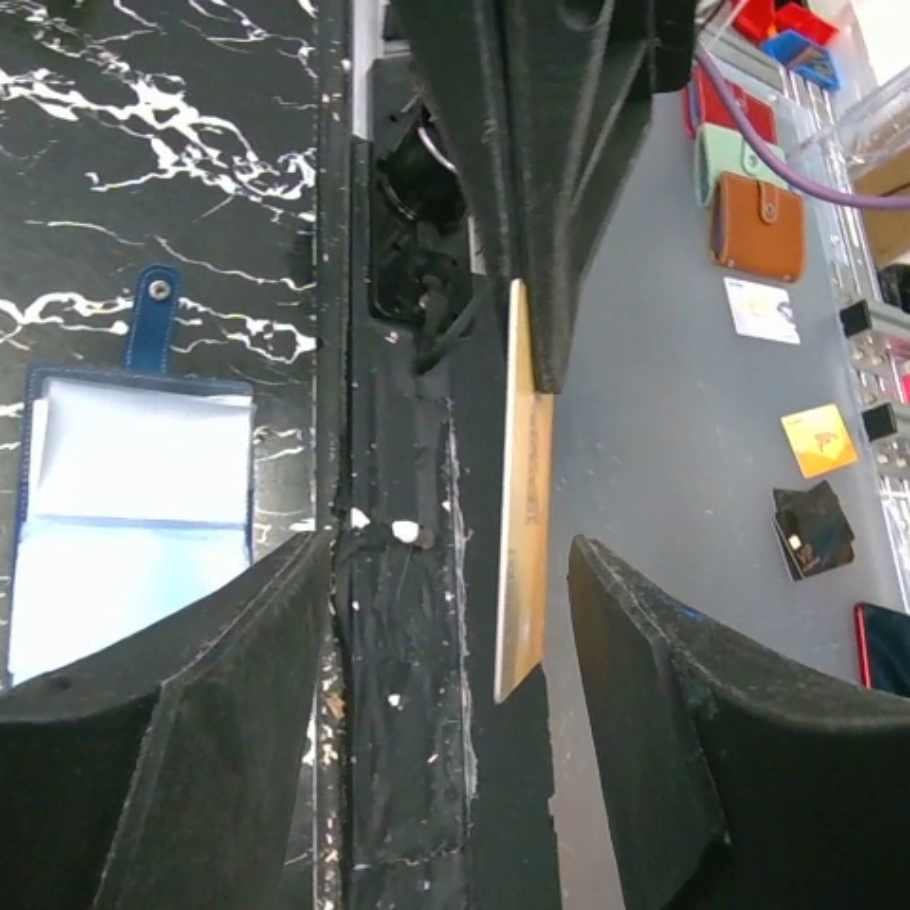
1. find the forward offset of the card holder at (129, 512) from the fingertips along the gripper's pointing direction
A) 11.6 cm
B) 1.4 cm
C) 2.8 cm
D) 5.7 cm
A) 11.6 cm
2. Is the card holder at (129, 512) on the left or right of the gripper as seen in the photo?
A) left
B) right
A) left
